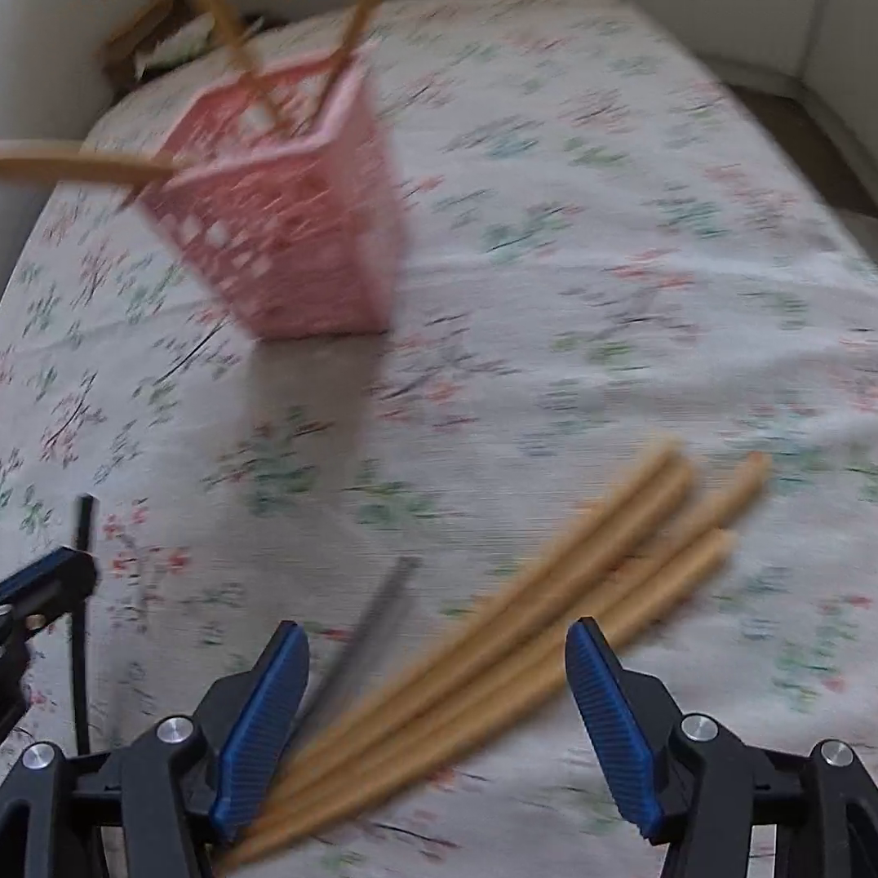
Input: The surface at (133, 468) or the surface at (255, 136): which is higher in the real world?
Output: surface at (255, 136)
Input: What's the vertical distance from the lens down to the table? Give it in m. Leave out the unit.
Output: 0.165
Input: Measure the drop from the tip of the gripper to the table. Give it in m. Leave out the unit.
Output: 0.032
